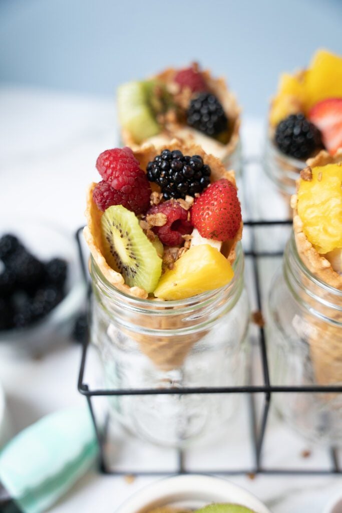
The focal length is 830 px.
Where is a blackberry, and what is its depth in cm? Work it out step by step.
Location: (178, 174)
Endpoints: (146, 168), (210, 179)
Size in the image = sqrt((210 - 146)**2 + (179 - 168)**2) = 65 px
True size ~ 3.1 cm
Depth = focal length * true size / size in the image = 830 * 3.1 / 65 = 39.6 cm
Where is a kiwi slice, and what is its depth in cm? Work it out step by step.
Location: (129, 249)
Endpoints: (108, 209), (152, 291)
Size in the image = sqrt((152 - 108)**2 + (291 - 209)**2) = 93 px
True size ~ 4.3 cm
Depth = focal length * true size / size in the image = 830 * 4.3 / 93 = 38.4 cm
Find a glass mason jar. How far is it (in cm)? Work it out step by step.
Location: (172, 356)
Endpoints: (161, 301), (188, 443)
Size in the image = sqrt((188 - 161)**2 + (443 - 301)**2) = 145 px
True size ~ 7.7 cm
Depth = focal length * true size / size in the image = 830 * 7.7 / 145 = 44.1 cm
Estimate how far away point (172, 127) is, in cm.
53.2
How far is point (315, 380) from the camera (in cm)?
45.8
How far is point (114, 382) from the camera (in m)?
0.462
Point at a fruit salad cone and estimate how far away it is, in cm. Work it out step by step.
Location: (167, 321)
Endpoints: (155, 364), (159, 147)
Size in the image = sqrt((159 - 155)**2 + (364 - 147)**2) = 217 px
True size ~ 10.6 cm
Depth = focal length * true size / size in the image = 830 * 10.6 / 217 = 40.5 cm
